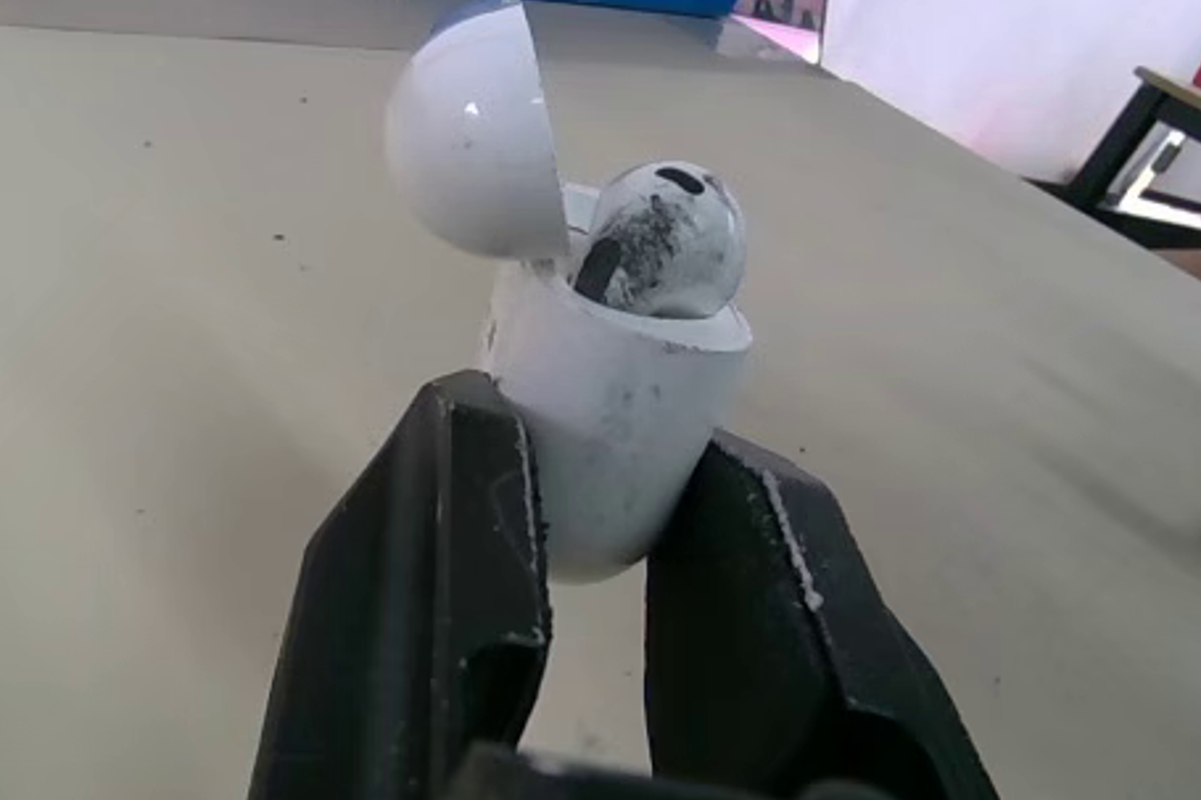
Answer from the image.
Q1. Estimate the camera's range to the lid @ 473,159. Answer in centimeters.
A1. About 7.3 centimeters.

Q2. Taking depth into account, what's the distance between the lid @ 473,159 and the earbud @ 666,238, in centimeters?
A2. About 1.5 centimeters.

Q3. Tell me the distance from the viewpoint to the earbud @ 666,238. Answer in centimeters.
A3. About 7.6 centimeters.

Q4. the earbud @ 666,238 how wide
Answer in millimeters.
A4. About 12 millimeters.

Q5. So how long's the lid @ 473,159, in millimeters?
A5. About 18 millimeters.

